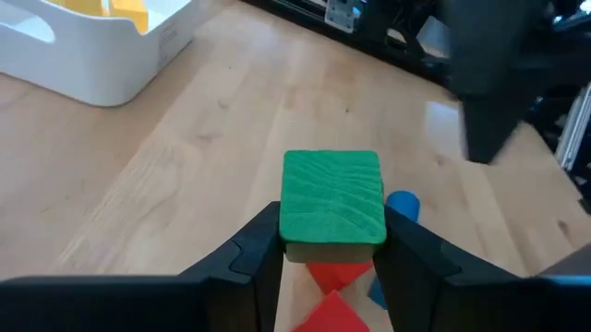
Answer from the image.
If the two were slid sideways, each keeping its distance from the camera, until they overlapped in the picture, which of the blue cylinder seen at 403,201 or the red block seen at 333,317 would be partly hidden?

the blue cylinder

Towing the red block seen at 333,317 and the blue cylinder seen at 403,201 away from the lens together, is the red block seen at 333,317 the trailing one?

yes

